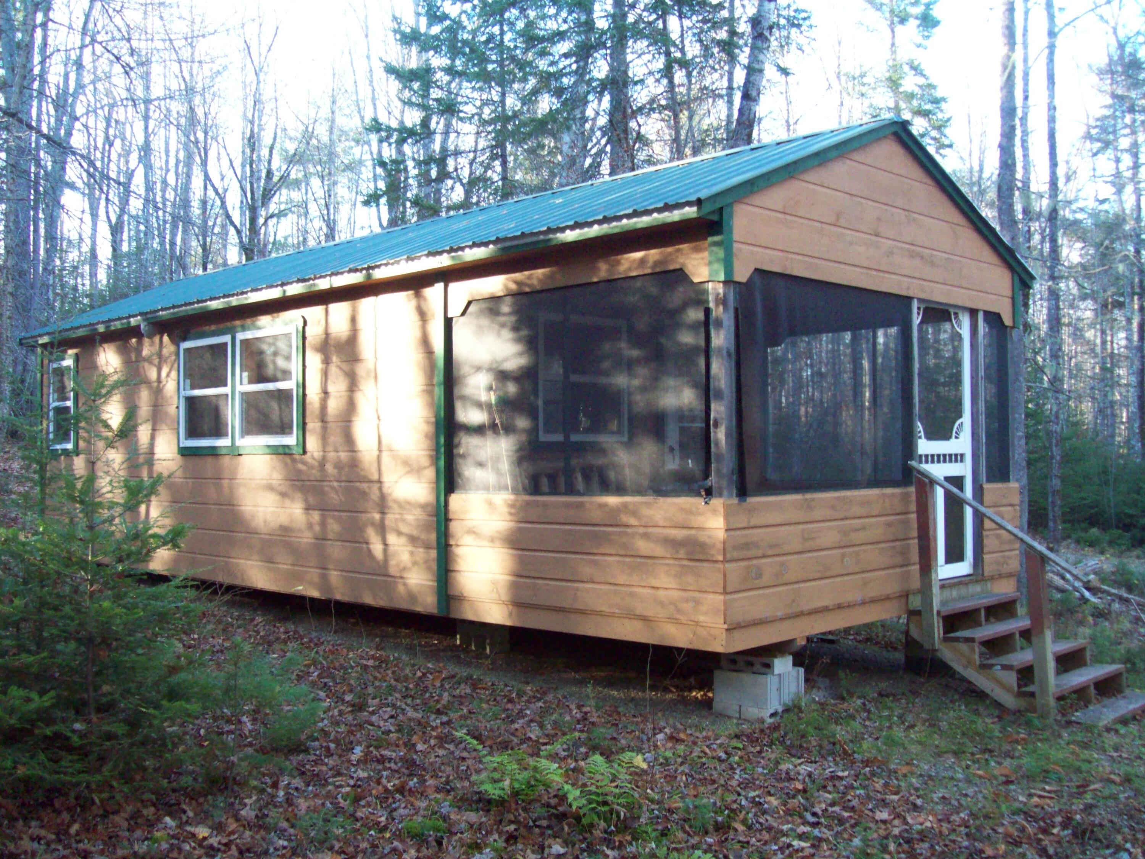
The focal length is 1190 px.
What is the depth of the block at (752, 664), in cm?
724.8
